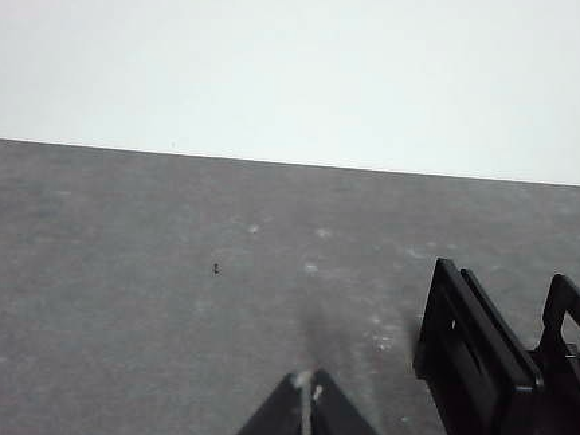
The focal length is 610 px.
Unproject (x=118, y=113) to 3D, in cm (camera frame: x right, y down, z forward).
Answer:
(-19.5, -11.8, 70.9)

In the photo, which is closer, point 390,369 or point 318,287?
point 390,369

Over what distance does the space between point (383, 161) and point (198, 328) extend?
40.1cm

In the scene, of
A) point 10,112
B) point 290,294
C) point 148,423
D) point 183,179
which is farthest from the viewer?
point 10,112

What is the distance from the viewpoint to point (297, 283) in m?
0.469

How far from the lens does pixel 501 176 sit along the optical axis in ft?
2.438

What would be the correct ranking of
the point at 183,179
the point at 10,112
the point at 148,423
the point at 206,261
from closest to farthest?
1. the point at 148,423
2. the point at 206,261
3. the point at 183,179
4. the point at 10,112

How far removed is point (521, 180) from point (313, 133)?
264 mm

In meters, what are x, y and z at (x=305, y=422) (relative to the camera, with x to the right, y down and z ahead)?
(0.007, 0.098, 0.287)

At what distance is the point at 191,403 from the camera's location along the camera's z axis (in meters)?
0.333

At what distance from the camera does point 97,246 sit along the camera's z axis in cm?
49.7

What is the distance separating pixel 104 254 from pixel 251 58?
303 mm

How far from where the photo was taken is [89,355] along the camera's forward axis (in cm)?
36.5

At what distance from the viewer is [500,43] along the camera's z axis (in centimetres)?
67.8

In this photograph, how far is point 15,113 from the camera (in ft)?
2.324

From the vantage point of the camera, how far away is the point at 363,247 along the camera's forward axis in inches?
21.26

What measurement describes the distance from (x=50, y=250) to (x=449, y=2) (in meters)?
0.473

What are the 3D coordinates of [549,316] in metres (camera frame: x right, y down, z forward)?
(0.156, 0.059, 0.361)

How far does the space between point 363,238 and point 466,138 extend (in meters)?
0.244

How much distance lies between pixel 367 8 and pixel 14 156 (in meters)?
0.412

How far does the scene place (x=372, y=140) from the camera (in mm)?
723

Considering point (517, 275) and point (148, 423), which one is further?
point (517, 275)

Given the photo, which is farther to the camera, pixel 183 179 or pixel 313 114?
pixel 313 114
